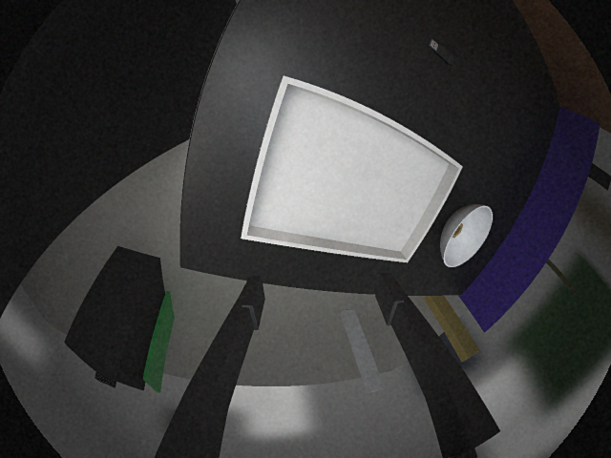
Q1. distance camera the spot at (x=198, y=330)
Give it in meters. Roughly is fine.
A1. 1.88

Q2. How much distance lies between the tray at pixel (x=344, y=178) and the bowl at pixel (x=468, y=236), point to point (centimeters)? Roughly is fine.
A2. 32

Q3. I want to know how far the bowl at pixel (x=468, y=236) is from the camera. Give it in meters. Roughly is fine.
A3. 0.35

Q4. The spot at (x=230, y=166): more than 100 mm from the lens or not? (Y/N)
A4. Y

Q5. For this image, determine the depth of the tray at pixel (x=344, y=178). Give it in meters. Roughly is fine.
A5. 0.25

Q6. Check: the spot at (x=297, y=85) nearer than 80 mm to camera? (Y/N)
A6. N

